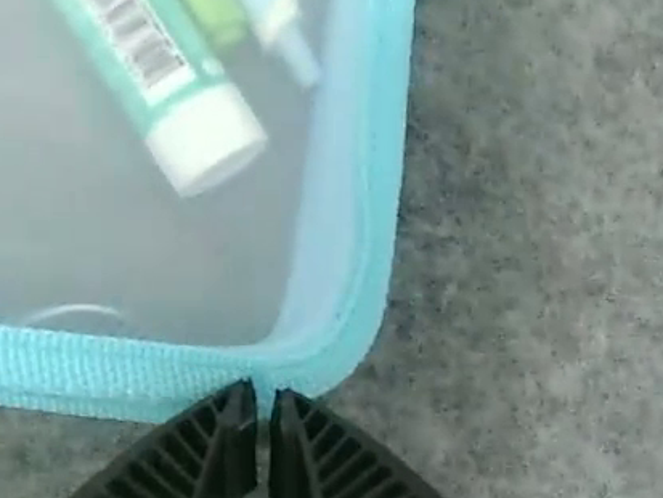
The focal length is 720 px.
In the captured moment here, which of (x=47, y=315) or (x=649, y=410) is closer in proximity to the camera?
(x=47, y=315)

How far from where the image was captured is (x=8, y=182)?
5.31 inches

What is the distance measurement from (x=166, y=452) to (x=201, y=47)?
0.270 feet

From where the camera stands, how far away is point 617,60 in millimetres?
176

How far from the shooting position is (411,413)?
148 mm

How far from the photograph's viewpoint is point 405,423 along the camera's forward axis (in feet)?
0.485

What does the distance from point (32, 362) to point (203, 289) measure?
3.5 centimetres

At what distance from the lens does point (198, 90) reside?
147 mm

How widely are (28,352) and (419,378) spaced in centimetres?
7.6

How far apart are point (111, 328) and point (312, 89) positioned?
63 millimetres

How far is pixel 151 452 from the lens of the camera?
0.349 ft

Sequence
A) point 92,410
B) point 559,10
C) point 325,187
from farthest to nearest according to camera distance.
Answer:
point 559,10
point 325,187
point 92,410

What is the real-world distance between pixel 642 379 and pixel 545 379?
25 mm

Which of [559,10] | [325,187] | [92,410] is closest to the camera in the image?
[92,410]

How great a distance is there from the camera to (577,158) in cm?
16.9

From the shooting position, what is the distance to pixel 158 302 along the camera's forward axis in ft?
0.453

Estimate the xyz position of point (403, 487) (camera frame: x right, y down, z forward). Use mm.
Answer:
(10, 34, 100)

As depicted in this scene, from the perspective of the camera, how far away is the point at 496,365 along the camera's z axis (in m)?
0.156

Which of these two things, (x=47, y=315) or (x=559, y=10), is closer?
(x=47, y=315)

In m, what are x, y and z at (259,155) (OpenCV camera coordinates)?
(-0.015, -0.019, 0.148)

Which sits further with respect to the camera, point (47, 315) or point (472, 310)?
point (472, 310)

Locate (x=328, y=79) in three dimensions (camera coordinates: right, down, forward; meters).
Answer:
(-0.001, -0.035, 0.151)

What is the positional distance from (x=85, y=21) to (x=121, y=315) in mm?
57
